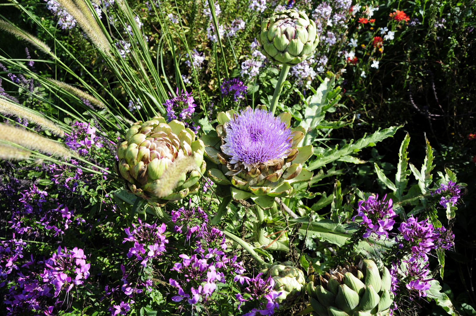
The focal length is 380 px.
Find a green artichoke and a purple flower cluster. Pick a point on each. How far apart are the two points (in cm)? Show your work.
Green artichoke: pixel (257, 155), depth ≈ 45.7 cm
Purple flower cluster: pixel (418, 253), depth ≈ 42.4 cm
Offset in the image plane ≈ 20.9 cm
Depth offset = 45.7 − 42.4 = 3.3 cm
Distance = √(offset in the image plane² + depth offset²) = √(20.9² + 3.3²) = 21.2 cm
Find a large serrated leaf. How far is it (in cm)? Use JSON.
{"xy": [350, 147], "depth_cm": 61.6}
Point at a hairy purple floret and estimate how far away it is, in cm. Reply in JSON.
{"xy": [257, 137], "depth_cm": 46.8}
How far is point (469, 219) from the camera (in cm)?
65.5
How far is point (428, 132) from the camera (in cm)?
80.3
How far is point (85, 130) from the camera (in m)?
0.496
